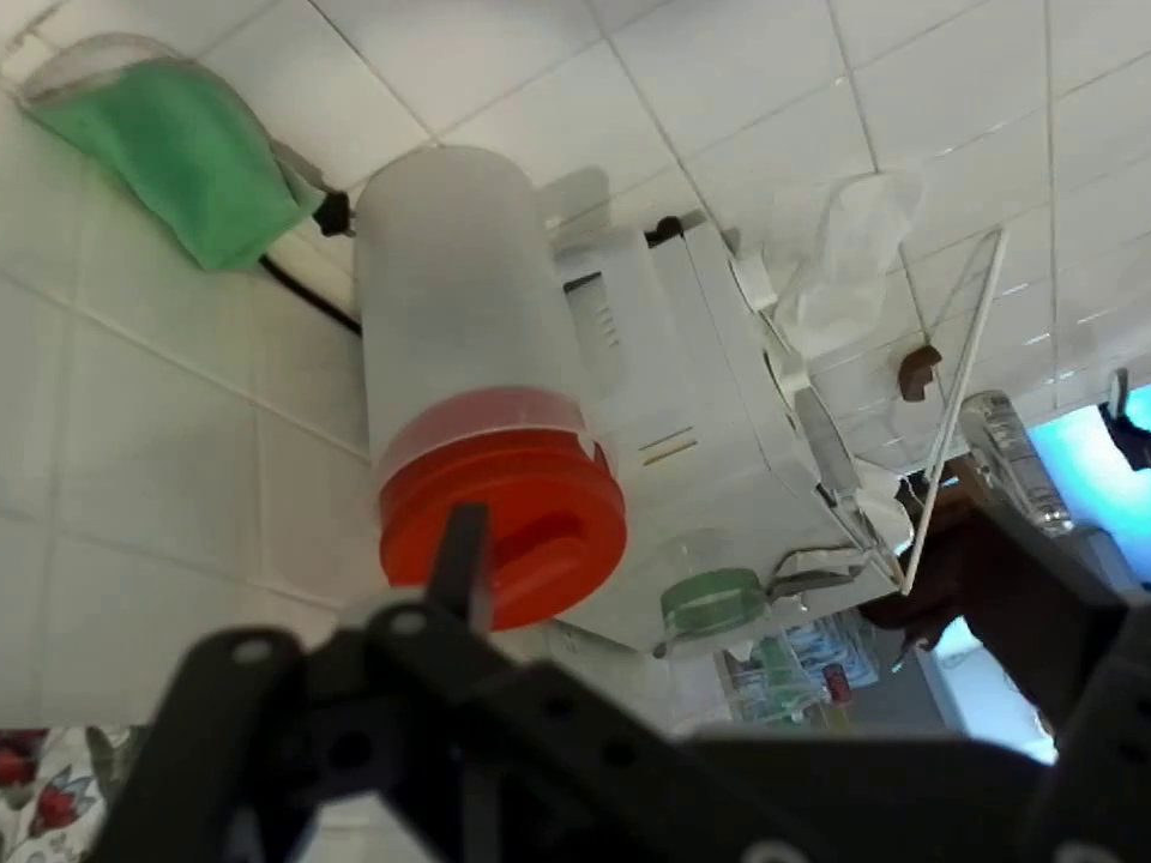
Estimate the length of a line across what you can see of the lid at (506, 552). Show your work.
Physical size ~ 9.6 cm
Endpoints: (481, 435), (522, 625)
Size in pixels = sqrt((522 - 481)**2 + (625 - 435)**2) = 194 px
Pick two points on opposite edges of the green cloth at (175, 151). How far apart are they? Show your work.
Physical size ~ 7.2 cm
Endpoints: (137, 195), (231, 90)
Size in pixels = sqrt((231 - 137)**2 + (195 - 90)**2) = 141 px
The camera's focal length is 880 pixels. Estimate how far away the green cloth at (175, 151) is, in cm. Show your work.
Distance from the camera = focal length * physical size / size in pixels = 880 * 7.2 / 141 = 44.9 cm
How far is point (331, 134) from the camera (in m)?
0.471
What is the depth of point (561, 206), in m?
0.553
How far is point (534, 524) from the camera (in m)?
0.398
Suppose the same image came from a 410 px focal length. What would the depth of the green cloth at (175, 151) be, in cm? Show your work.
Distance from the camera = focal length * physical size / size in pixels = 410 * 7.2 / 141 = 20.9 cm
